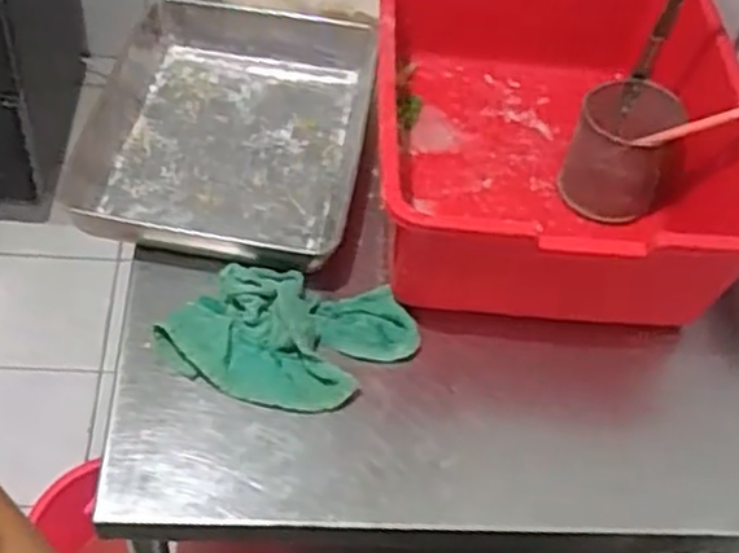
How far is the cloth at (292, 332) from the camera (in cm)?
77.3
